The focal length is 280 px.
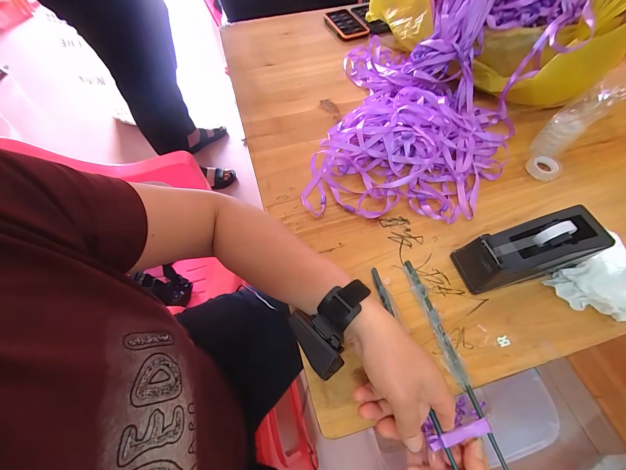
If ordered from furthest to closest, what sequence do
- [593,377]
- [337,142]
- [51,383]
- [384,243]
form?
[593,377], [337,142], [384,243], [51,383]

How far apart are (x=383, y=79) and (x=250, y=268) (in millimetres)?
440

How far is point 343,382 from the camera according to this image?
0.306 metres

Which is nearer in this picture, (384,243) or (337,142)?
(384,243)

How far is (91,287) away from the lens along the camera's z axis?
21.9cm

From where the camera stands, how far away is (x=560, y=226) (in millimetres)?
309

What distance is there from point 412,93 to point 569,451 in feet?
3.925

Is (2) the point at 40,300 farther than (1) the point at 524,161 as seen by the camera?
No

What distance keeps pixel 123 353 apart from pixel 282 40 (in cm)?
70.7

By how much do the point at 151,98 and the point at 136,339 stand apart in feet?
3.537

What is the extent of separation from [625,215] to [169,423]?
628 mm

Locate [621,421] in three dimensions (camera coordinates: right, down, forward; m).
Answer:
(0.912, 0.551, 0.825)

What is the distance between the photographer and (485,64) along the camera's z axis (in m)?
0.467

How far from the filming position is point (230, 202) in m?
0.354

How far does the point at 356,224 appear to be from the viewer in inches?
15.96

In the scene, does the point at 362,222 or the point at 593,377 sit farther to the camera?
the point at 593,377

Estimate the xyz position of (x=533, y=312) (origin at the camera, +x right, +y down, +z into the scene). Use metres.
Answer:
(0.268, 0.095, 0.340)

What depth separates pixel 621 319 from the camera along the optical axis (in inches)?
13.04

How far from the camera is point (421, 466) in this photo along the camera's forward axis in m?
0.318

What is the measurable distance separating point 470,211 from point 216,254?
1.177 feet

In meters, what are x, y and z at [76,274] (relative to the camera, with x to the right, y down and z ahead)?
(-0.179, 0.030, 0.212)

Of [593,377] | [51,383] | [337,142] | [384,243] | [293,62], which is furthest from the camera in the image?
[593,377]

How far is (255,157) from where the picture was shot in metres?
0.479
